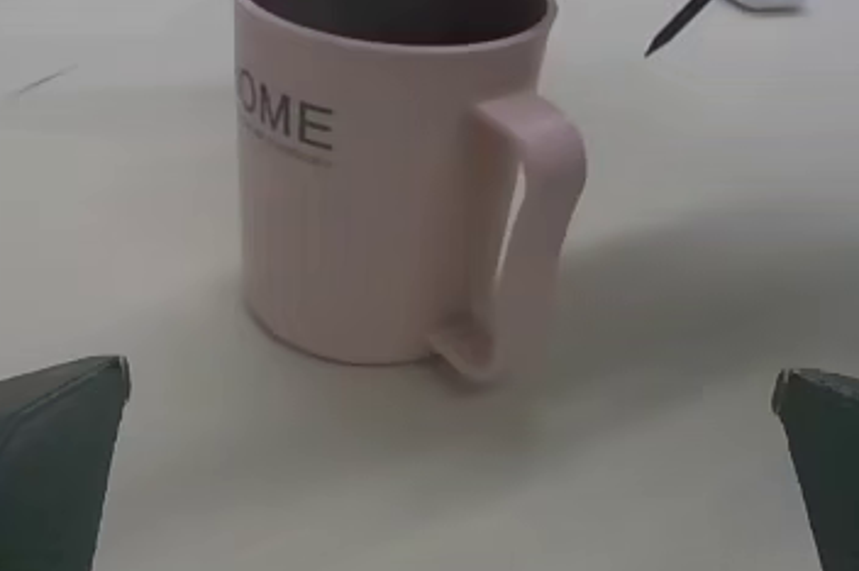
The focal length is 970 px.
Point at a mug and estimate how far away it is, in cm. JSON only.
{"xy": [394, 113], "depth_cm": 21.1}
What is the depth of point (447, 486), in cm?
23.6
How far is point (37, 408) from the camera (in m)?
0.079
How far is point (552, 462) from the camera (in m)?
0.244
